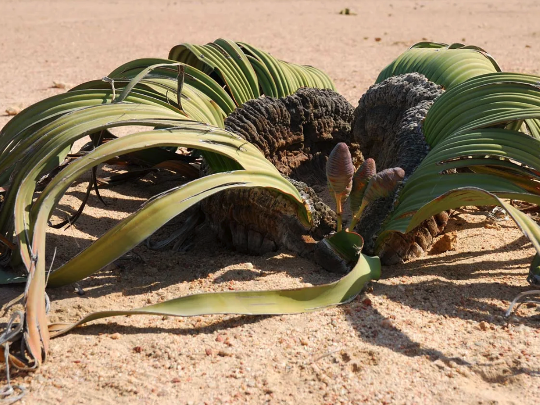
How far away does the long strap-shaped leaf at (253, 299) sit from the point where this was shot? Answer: 112.3 centimeters.
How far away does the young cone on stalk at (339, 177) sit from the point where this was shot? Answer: 121.1 centimeters.
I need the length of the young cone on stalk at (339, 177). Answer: around 10.7 centimeters
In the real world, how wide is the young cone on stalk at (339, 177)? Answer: About 3.0 centimeters.
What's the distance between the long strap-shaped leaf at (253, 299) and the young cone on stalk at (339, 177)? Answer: I get 19.0 centimeters.
